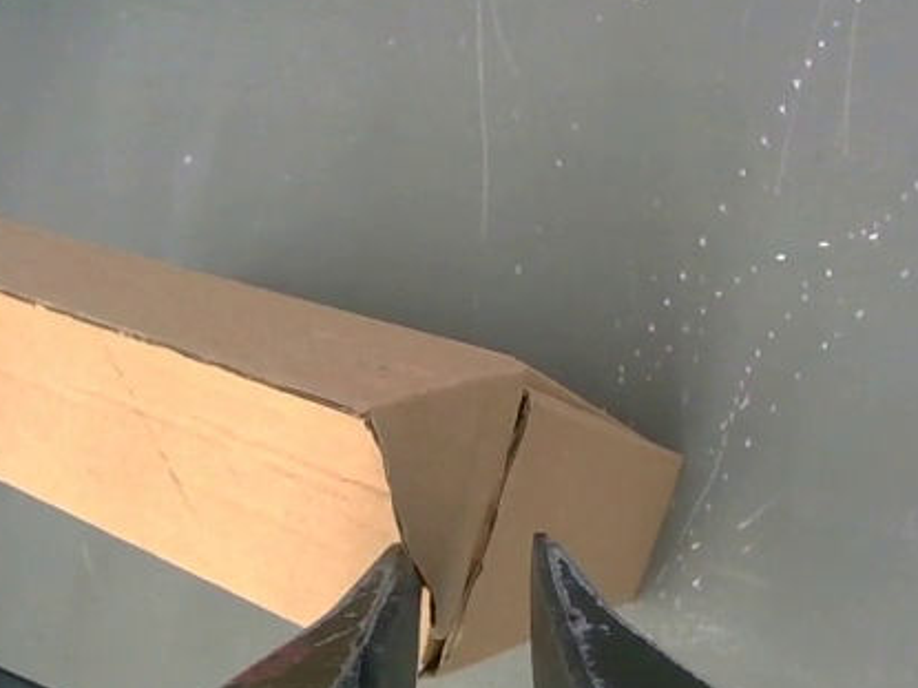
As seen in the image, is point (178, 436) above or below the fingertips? above
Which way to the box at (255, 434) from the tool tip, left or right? left
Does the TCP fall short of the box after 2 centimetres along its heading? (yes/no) yes
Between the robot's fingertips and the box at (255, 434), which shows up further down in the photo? the robot's fingertips
